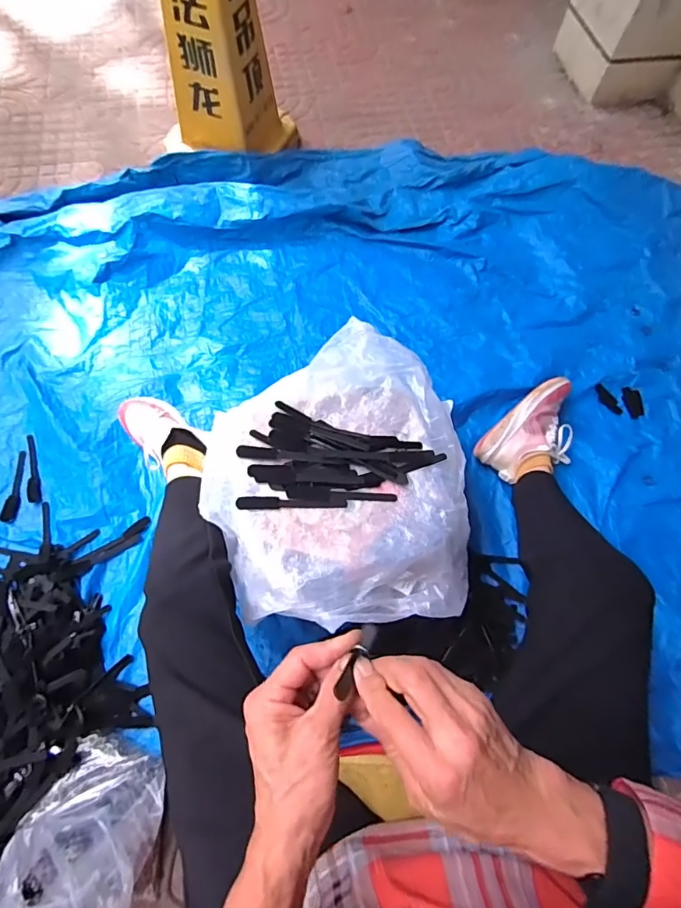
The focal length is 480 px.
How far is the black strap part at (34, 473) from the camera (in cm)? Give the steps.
Opposite edges: (28, 435), (35, 504)
True size ≈ 13.0 cm
Size in the image = √((35 − 28)² + (504 − 435)²) = 69 px
Depth = focal length × true size / size in the image = 480 × 13.0 / 69 = 90.4 cm
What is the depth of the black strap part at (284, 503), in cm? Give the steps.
Opposite edges: (235, 503), (347, 503)
True size ≈ 14.6 cm
Size in the image = 347 − 235 = 112 px
Depth = focal length × true size / size in the image = 480 × 14.6 / 112 = 62.6 cm
